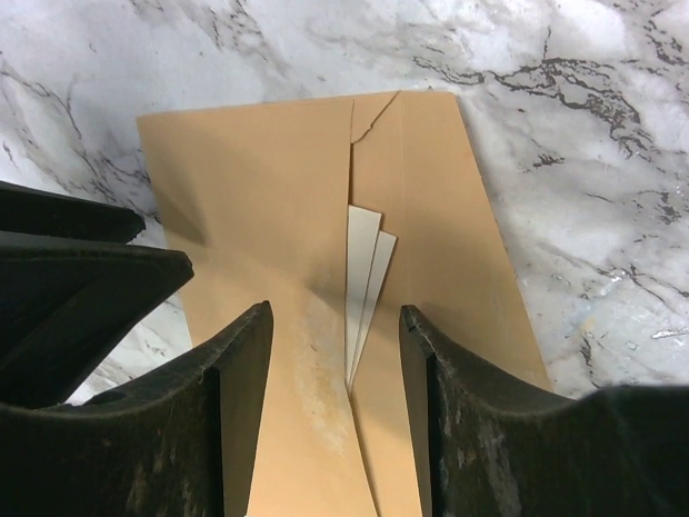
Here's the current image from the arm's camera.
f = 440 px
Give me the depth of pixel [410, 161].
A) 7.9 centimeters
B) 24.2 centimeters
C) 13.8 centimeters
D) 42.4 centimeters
C) 13.8 centimeters
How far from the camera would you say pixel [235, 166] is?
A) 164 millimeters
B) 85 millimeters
A) 164 millimeters
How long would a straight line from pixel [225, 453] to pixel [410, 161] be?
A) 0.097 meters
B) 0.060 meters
A) 0.097 meters
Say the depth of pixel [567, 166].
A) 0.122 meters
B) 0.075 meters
A) 0.122 meters
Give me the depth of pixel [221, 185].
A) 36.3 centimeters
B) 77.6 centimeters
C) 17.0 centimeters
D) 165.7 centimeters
C) 17.0 centimeters
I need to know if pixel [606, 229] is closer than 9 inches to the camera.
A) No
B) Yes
B) Yes
